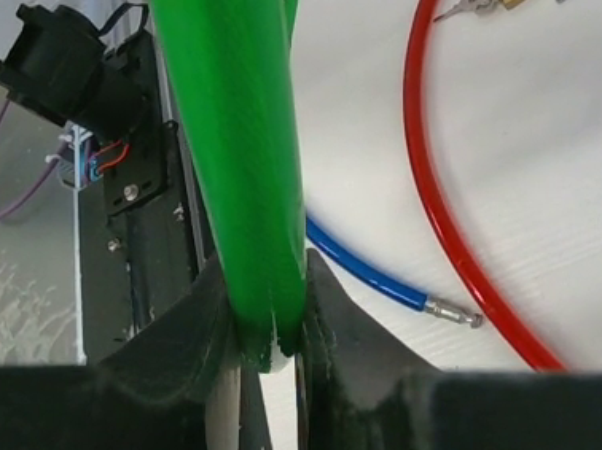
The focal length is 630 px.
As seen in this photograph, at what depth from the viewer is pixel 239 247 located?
0.293 ft

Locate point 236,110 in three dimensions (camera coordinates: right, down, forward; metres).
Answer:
(-0.008, -0.013, 0.072)

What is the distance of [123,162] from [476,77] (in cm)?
32.3

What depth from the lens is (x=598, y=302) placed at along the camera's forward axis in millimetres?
340

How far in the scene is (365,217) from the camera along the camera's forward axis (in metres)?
0.430

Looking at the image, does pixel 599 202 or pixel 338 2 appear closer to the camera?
pixel 599 202

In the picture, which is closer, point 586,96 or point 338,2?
point 586,96

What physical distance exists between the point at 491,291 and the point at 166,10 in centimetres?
32.7

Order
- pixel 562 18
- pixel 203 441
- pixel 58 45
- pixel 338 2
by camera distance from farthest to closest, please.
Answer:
pixel 338 2 → pixel 58 45 → pixel 562 18 → pixel 203 441

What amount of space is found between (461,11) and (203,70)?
417mm

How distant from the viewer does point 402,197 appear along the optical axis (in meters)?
0.419

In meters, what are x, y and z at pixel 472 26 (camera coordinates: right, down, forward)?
(0.120, -0.140, 0.433)

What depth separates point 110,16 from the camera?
2.203 ft

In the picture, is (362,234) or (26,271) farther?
(26,271)

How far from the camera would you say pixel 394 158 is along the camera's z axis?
0.433 metres

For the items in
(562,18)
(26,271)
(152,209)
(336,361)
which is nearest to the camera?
(336,361)

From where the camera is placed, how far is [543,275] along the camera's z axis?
1.175ft

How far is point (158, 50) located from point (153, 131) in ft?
0.324

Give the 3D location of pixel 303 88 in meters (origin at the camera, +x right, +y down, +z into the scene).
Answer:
(0.002, -0.110, 0.496)

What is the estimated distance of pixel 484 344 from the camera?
36.3 cm

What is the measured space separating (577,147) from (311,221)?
178 millimetres

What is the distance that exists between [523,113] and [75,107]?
35.1 centimetres

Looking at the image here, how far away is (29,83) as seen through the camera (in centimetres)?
46.6
